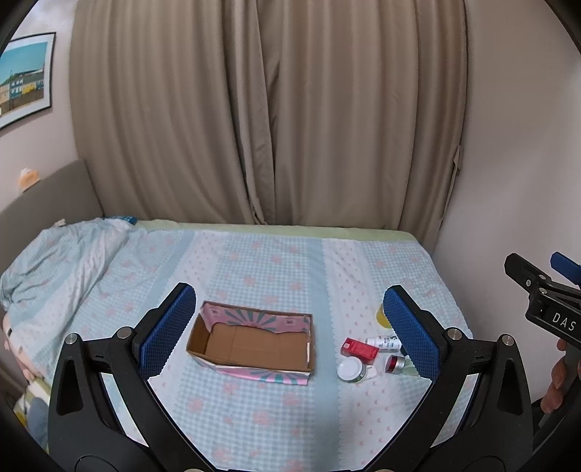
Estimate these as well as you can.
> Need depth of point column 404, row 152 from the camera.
80.3 cm or so.
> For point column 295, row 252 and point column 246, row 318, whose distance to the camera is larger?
Point column 295, row 252 is further away.
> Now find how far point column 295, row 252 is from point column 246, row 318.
Around 40.6 cm, point to point.
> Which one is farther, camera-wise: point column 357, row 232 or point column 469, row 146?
Looks like point column 357, row 232.
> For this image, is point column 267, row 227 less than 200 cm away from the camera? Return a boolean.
true
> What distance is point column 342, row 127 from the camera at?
Close to 78.3 cm.
